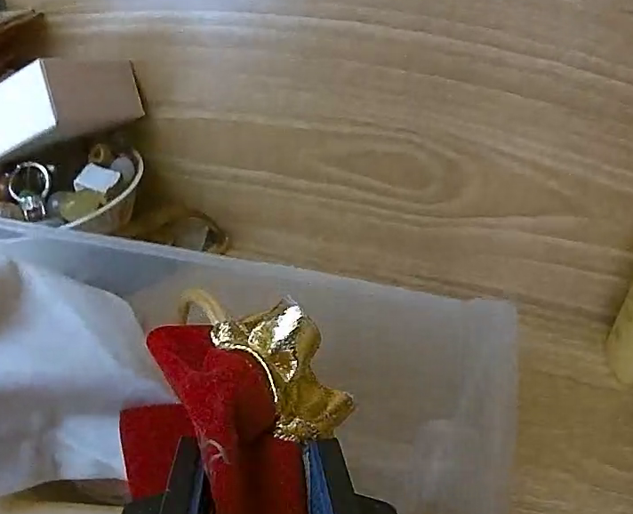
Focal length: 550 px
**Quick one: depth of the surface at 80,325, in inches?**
It's roughly 5 in from the lens.

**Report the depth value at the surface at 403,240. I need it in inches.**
12 in from the camera.

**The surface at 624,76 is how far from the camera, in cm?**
It's roughly 21 cm from the lens.

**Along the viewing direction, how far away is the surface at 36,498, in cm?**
12 cm or so.

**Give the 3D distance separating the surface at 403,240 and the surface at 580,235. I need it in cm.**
They're about 10 cm apart.

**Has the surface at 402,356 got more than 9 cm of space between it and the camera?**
Yep.

